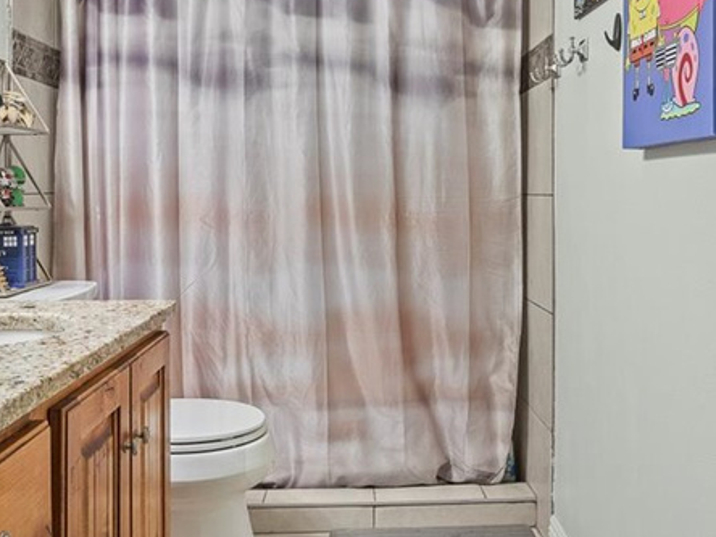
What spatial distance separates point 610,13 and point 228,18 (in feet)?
4.40

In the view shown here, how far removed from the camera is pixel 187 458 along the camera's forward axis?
2.13 metres

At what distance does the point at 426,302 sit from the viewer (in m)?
2.83

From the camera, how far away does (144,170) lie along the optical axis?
2749 millimetres

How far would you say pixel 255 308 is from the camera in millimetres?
2804

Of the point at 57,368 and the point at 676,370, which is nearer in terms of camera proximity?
the point at 57,368

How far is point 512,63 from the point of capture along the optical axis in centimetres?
274

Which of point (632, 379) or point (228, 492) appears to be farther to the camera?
point (228, 492)

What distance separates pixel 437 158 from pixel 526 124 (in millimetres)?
327

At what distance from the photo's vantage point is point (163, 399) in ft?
5.70

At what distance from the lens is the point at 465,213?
280 cm

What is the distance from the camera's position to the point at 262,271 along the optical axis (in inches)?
110

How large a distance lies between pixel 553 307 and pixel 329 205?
2.62 ft

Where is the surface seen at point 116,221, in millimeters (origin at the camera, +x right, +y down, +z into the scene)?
(-771, -157, 2747)

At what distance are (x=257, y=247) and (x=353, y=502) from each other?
856 millimetres

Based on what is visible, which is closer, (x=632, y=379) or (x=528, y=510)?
(x=632, y=379)

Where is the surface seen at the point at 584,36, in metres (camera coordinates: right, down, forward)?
(0.58, -0.59, 2.09)

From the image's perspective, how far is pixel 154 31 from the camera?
271cm

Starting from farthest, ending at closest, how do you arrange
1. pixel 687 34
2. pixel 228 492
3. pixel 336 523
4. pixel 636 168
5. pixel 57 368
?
pixel 336 523 → pixel 228 492 → pixel 636 168 → pixel 687 34 → pixel 57 368

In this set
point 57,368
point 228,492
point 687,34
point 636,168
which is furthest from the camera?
point 228,492

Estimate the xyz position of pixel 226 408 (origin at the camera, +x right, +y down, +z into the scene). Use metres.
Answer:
(-0.36, 0.38, 2.44)

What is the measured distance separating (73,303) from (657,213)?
1.19 meters

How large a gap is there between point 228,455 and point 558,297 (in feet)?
3.29
